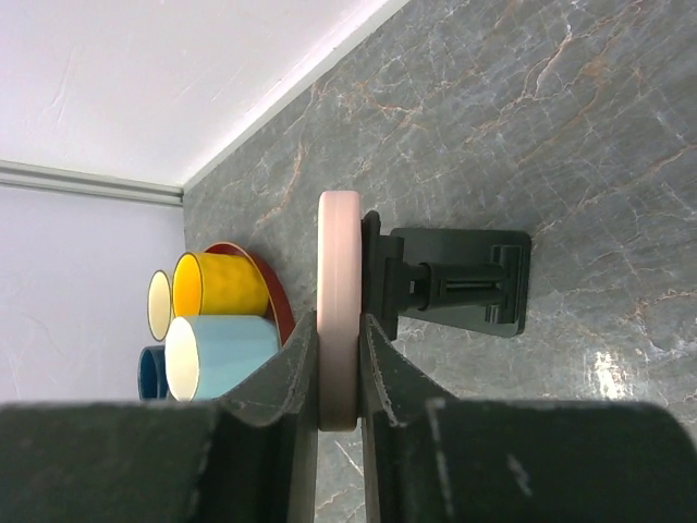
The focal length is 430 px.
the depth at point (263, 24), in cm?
41.3 centimeters
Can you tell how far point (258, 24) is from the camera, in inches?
16.2 inches
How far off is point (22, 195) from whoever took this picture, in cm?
63.6 centimeters
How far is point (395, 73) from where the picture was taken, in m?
0.366 meters
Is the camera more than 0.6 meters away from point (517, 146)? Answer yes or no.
No
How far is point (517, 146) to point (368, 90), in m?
0.165 meters
